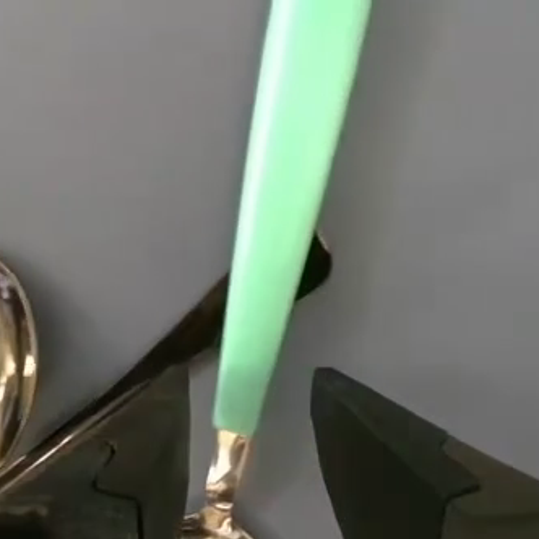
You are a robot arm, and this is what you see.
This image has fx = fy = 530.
What distance along the pointing axis separates the jaws from the teal-handled spoon at pixel [286, 211] (centimeters)?
0.8 centimetres
up or down in the cam view to aim at the teal-handled spoon at pixel [286, 211]
up
Tell me the sideways offset of the teal-handled spoon at pixel [286, 211] relative to the end effector. Report lengths in centimeters.
0.6 centimetres right
